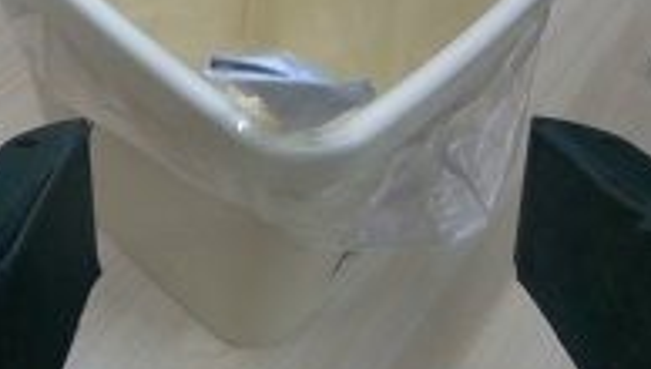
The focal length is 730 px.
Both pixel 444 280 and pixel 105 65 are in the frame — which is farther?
pixel 444 280

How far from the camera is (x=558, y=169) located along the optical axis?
0.094 meters

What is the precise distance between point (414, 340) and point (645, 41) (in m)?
0.259

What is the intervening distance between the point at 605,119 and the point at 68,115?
294 millimetres

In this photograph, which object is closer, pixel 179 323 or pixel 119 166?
pixel 119 166

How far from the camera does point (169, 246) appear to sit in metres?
0.273

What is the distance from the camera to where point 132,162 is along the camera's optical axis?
24.4cm

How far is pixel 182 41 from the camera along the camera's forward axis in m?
0.351

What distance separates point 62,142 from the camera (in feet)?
0.294

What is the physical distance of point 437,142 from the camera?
248 mm

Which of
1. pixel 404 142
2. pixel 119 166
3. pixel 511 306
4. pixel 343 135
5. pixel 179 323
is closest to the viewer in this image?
pixel 343 135

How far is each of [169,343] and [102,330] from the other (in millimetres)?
28

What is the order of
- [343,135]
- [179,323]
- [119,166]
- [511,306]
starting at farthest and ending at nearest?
[511,306]
[179,323]
[119,166]
[343,135]

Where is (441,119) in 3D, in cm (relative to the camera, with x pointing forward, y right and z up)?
(23.1, 3.6, 2.1)

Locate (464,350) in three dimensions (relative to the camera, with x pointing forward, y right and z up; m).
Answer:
(0.324, 0.058, -0.070)

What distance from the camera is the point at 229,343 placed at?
12.04 inches

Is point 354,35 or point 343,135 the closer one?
point 343,135

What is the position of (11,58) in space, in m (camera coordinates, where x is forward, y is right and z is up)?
(0.371, -0.168, 0.067)

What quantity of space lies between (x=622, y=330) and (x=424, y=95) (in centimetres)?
12.5

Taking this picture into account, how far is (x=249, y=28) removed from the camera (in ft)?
1.271

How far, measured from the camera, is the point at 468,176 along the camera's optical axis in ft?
0.851

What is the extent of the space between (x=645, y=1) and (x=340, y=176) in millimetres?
370

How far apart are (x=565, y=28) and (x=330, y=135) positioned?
0.317 metres
